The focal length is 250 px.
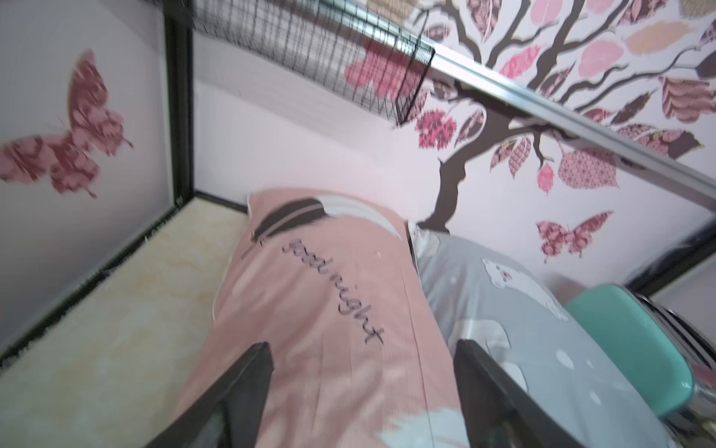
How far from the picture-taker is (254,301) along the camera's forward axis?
29.8 cm

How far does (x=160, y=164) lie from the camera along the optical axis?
0.49 metres

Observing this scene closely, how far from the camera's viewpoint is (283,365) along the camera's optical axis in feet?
0.78

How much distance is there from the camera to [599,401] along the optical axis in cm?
32.0

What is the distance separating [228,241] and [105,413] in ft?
0.93

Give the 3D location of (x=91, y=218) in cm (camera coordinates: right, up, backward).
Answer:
(-41.4, 0.2, -38.6)

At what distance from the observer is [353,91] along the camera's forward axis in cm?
47.6

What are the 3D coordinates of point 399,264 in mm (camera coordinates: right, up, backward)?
(67, -68, -407)

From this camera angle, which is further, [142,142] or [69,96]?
[142,142]

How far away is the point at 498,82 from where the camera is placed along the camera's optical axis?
450mm

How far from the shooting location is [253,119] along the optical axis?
1.705 ft

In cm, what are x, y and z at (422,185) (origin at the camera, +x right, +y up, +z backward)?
(15.1, 7.5, -58.9)

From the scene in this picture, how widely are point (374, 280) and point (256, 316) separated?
0.15 metres

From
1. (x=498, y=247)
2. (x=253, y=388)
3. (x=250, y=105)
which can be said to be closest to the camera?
(x=253, y=388)

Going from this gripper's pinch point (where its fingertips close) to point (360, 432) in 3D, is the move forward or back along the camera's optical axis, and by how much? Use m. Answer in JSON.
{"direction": "forward", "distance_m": 0.111}

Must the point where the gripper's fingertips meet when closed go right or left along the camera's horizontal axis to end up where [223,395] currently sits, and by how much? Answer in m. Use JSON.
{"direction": "left", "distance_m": 0.036}

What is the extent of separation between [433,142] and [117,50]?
52.7 cm

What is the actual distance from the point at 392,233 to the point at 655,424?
431 mm

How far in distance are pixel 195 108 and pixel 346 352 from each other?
20.80 inches

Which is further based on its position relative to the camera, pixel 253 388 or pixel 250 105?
pixel 250 105

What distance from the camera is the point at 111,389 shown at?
11.34 inches

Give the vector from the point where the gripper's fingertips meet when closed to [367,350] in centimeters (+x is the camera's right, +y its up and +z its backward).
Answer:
(1.0, -7.9, -16.9)

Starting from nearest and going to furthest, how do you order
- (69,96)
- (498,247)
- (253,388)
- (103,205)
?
(253,388)
(69,96)
(103,205)
(498,247)

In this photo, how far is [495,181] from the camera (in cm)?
57.9

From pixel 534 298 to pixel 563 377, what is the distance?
0.14 metres

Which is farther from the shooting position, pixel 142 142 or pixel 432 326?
pixel 142 142

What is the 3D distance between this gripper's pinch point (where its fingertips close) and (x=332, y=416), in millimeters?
159
